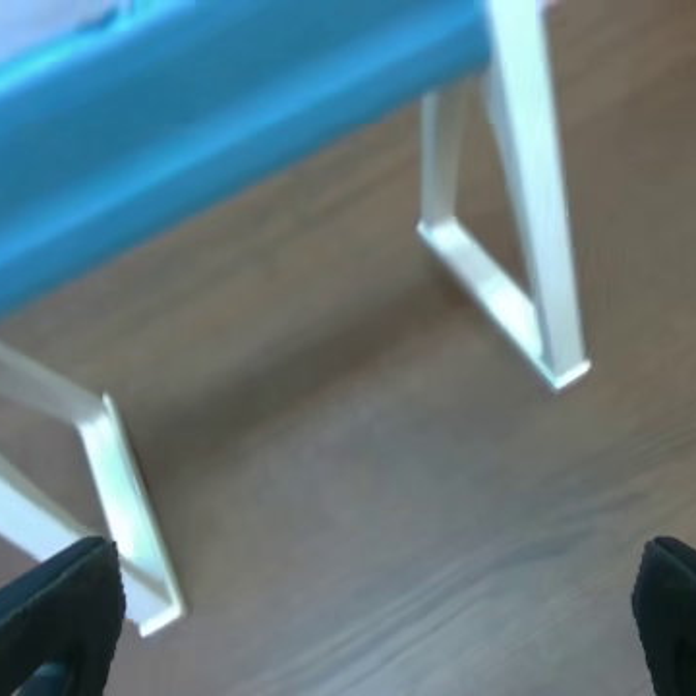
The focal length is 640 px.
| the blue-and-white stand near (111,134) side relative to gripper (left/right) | Left. |
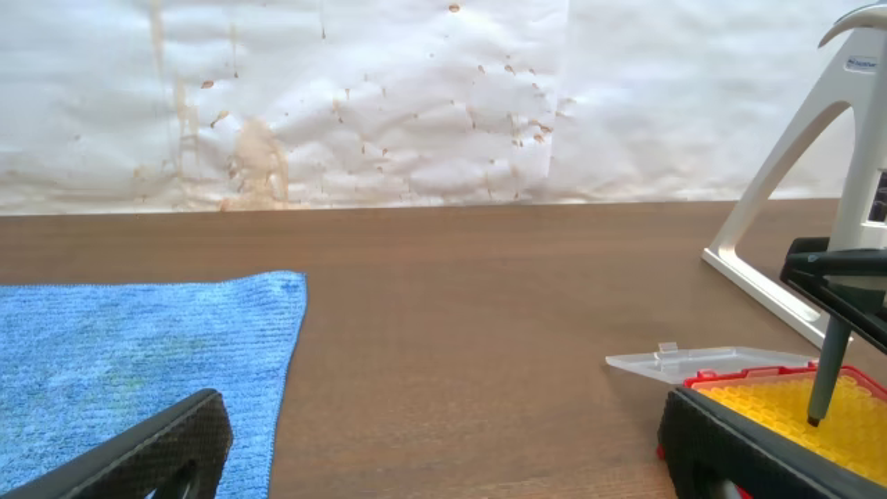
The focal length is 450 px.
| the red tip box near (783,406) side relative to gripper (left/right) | Right. |
